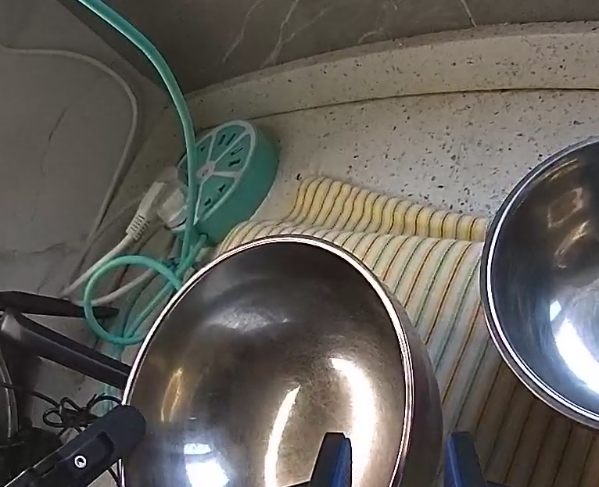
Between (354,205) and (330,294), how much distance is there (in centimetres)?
14.6

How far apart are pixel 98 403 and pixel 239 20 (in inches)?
12.84

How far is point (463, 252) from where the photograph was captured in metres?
0.22

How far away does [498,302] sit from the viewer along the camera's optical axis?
0.467 feet

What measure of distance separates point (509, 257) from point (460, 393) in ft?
0.22

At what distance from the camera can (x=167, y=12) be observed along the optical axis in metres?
0.39

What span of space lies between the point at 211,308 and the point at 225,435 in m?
0.06

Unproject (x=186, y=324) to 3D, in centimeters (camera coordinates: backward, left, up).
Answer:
(-21.6, 5.2, -3.5)

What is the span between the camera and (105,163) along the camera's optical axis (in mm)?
477

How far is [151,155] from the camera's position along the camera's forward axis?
0.51 m

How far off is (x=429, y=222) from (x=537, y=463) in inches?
6.01

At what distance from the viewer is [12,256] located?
16.25 inches

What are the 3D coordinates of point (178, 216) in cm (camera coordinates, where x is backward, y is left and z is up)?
(-39.3, 10.0, 2.4)

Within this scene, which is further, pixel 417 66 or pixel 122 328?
pixel 122 328

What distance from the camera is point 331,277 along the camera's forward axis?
178 mm

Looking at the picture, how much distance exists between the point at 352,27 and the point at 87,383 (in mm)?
400

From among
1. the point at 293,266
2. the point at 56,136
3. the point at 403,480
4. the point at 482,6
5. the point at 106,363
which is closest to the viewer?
the point at 403,480

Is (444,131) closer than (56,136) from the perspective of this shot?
Yes

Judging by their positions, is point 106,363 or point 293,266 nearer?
point 293,266

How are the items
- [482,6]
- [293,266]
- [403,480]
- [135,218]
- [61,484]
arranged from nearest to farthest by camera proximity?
[403,480] → [61,484] → [293,266] → [482,6] → [135,218]

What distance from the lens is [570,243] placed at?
16.0 centimetres

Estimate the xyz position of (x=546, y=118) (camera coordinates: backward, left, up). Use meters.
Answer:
(-0.270, -0.150, 0.084)

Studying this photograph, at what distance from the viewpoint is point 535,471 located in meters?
0.15
